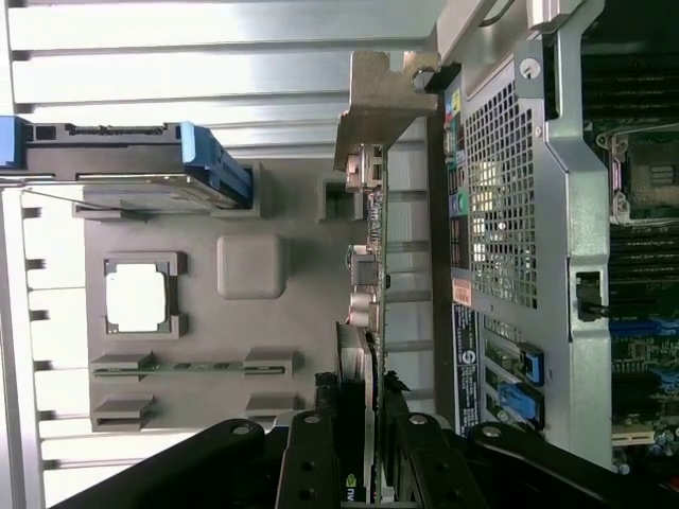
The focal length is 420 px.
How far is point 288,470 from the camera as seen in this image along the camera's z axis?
0.267 feet

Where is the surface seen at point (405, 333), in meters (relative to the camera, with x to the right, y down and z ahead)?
(0.054, 0.059, 0.335)

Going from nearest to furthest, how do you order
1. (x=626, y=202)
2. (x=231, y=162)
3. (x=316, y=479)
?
(x=316, y=479) → (x=231, y=162) → (x=626, y=202)

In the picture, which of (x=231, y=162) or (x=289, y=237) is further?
(x=289, y=237)

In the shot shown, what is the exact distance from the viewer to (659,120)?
314 millimetres

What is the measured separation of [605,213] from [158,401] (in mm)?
320

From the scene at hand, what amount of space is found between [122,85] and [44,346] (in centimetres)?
21.5

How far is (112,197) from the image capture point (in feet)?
0.74

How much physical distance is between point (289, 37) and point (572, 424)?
1.035ft

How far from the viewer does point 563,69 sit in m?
0.18

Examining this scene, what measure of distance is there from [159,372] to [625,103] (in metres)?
0.40

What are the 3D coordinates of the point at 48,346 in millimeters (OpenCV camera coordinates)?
(-230, 69, 327)

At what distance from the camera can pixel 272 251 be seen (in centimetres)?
18.4

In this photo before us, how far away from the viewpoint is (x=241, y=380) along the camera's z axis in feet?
1.06

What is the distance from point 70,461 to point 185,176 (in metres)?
0.29

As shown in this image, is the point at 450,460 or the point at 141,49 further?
the point at 141,49

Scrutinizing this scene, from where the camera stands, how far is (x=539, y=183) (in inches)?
7.26

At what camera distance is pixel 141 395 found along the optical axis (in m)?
0.32

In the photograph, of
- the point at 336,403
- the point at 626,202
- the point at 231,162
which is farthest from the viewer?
the point at 626,202

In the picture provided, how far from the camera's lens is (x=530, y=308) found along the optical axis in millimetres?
198

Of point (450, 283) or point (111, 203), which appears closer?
point (111, 203)

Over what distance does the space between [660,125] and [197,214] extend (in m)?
0.36

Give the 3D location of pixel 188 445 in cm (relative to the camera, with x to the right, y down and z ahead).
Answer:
(-3.3, 4.1, 9.2)
